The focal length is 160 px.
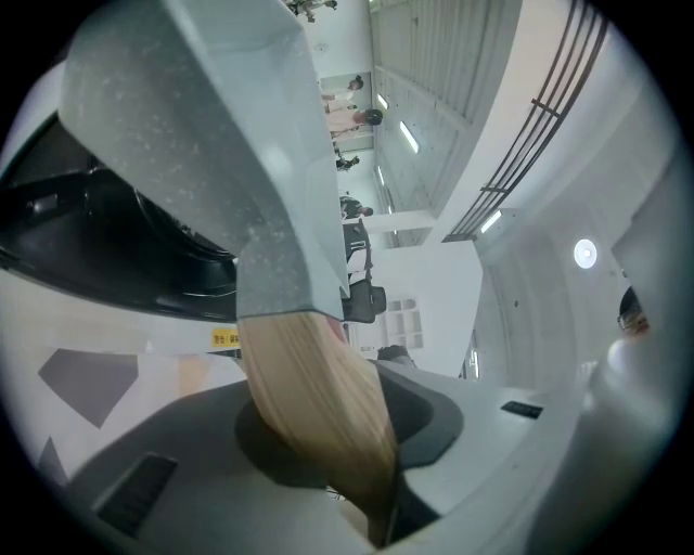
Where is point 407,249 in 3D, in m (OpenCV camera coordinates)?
(1.335, -0.609, 3.459)

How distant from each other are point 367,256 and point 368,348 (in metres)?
1.758

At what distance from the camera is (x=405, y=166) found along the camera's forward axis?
379.4 cm

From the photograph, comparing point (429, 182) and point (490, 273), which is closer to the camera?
point (429, 182)

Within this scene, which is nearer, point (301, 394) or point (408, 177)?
point (301, 394)

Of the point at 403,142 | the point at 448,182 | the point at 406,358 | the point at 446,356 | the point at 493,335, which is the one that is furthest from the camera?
the point at 493,335

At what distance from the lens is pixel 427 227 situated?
2.869m

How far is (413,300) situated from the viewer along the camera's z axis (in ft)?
9.972

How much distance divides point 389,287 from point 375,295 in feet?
4.768

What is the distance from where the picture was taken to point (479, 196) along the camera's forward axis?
2.213m

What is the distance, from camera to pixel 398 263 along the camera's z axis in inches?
132.20

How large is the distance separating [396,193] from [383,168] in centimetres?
105.0

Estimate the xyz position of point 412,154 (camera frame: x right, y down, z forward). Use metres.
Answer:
(1.565, -2.927, 3.195)

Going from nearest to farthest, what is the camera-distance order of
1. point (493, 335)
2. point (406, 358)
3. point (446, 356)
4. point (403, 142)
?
point (406, 358)
point (446, 356)
point (403, 142)
point (493, 335)

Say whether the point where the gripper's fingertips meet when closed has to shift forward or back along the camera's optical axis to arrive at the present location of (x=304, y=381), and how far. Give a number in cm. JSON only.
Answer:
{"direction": "back", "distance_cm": 5.1}

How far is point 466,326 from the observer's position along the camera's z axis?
2.828 m

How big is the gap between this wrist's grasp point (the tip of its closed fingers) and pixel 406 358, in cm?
4.6

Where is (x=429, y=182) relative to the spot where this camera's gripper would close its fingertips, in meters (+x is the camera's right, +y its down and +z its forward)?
(1.724, -2.030, 2.803)

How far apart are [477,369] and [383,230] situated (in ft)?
20.650

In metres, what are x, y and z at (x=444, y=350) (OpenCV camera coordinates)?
(1.882, 1.421, 2.739)

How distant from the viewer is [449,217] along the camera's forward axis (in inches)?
99.39

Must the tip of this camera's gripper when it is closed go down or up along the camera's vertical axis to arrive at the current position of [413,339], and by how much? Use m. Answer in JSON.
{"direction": "down", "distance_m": 1.121}

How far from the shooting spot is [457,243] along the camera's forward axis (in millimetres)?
3385

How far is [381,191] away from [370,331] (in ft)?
14.384

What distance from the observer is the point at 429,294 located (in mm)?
3077

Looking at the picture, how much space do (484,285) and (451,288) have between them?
2735 millimetres

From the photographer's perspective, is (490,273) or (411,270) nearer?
(411,270)
